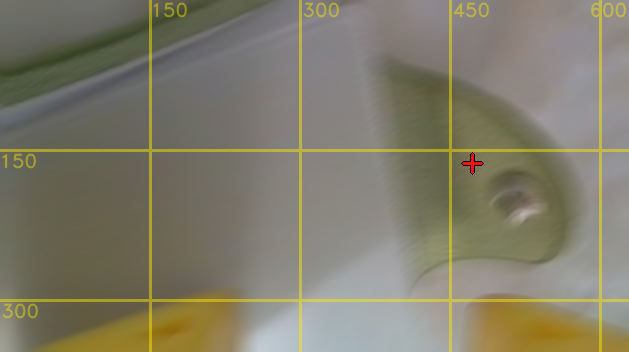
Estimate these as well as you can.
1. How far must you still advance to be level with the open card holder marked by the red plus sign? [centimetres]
5.0cm from the fingertips.
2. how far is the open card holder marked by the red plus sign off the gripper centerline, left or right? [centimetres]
It comes to 2.3cm right.
